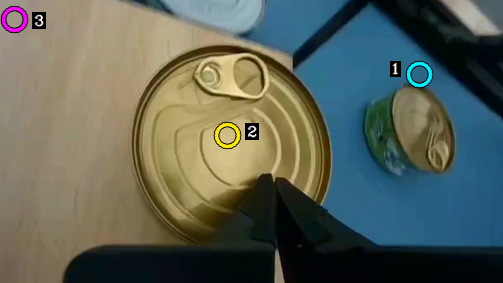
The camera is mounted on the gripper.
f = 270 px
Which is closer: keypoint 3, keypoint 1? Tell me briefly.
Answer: Keypoint 3, by the look of it.
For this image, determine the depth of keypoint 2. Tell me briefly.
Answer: Roughly 11.3 centimeters from the viewpoint.
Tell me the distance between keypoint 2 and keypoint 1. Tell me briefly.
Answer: The distance is about 29.3 centimeters.
